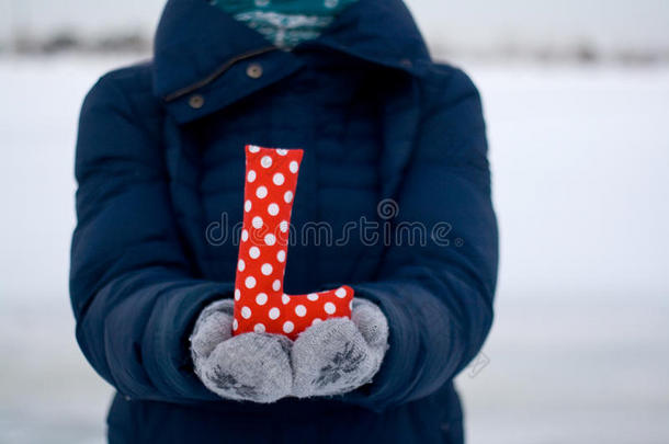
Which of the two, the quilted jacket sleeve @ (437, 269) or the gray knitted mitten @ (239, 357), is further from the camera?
It's the quilted jacket sleeve.

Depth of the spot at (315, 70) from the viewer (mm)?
That's 1429 millimetres.

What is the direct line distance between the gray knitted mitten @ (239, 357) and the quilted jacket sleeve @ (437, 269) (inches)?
About 15.5 inches.

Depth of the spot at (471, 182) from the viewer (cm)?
Maybe 139.5 centimetres.

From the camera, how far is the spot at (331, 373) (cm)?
It's roughly 100.9 centimetres from the lens.

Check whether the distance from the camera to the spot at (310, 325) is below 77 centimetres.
no

